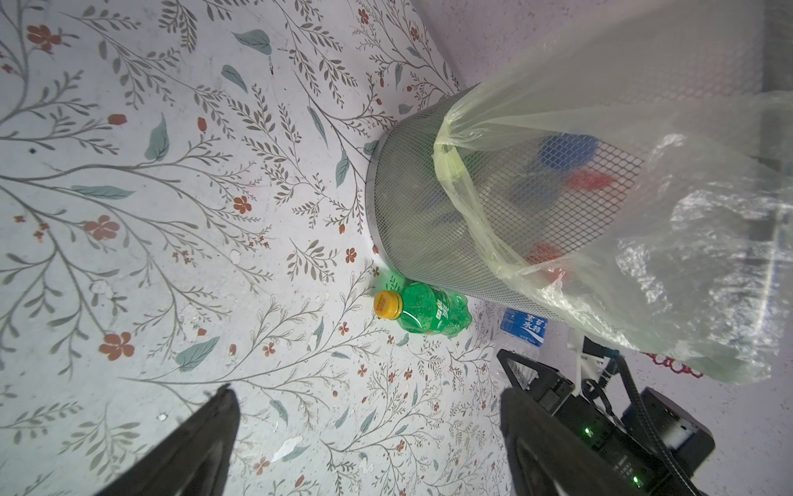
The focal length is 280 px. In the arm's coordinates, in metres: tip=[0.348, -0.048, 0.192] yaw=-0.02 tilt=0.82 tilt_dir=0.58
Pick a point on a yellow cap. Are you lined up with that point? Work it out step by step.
Yellow cap: at (386, 298)
Going straight down, the gripper lands at: (230, 302)
Error right in the image ≈ 0.150 m
Error up in the image ≈ -0.015 m
Image right, in the arm's axes = (cos(yaw), sin(yaw)) = (cos(-0.02), sin(-0.02)) = (1.000, -0.020)
Image up, in the arm's axes = (-sin(yaw), cos(yaw)) = (0.020, 1.000)
Move = error right * image right + error up * image up = 0.150 * (1.000, -0.020) + (-0.015) * (0.020, 1.000) = (0.150, -0.018) m
Goal = tip + move = (0.348, -0.048) + (0.150, -0.018) = (0.498, -0.066) m
Length of the move = sqrt(0.150^2 + (-0.018)^2) = 0.151 m
Lined up (within 0.02 m)? 0.151 >= 0.02, so no
